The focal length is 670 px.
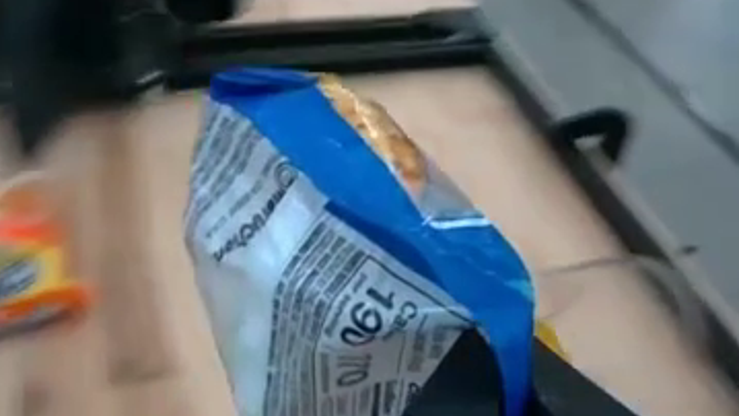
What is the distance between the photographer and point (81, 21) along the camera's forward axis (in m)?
0.217

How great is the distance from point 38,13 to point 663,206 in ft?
6.209

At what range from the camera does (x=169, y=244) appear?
0.463m

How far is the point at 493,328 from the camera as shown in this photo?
0.088 metres

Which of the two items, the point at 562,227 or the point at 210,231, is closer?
the point at 210,231

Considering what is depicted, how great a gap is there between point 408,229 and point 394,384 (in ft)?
0.076

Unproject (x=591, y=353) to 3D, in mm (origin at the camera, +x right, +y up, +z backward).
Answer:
(144, -94, -416)

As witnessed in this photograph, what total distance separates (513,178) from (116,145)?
31.1cm

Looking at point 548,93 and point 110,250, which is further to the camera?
point 548,93

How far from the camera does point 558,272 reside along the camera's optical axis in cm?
46.6

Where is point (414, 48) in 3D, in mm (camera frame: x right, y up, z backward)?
(45, 153, -654)

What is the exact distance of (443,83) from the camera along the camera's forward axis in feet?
2.104

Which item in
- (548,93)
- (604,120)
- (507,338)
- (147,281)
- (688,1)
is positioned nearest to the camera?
(507,338)

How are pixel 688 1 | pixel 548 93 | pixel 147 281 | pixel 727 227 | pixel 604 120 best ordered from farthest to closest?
pixel 688 1, pixel 727 227, pixel 548 93, pixel 604 120, pixel 147 281

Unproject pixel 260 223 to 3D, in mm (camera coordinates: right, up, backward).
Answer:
(-18, -3, -117)

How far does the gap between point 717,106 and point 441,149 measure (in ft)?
6.838

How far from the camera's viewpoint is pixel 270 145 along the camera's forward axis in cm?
11.7

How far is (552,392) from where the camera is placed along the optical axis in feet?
0.259

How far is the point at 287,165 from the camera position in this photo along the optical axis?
113 millimetres

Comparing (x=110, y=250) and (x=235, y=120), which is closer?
(x=235, y=120)

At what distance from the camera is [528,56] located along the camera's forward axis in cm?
241.6

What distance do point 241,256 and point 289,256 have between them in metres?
0.013

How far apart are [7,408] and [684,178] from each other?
1958mm
